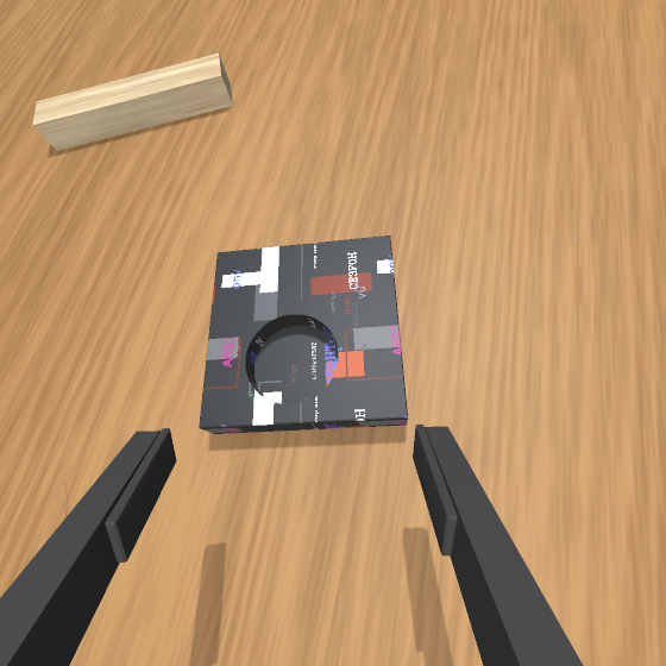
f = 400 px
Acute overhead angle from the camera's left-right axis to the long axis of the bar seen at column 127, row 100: 11°
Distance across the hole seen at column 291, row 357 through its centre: 4.3 cm
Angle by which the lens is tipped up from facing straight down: 24°
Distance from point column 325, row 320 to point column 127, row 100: 21.2 cm
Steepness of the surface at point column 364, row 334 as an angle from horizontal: 0°
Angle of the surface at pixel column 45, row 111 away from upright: 90°
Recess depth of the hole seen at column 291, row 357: 1.3 cm
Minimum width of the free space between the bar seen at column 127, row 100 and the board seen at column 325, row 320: 13.4 cm
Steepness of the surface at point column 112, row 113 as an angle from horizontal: 90°
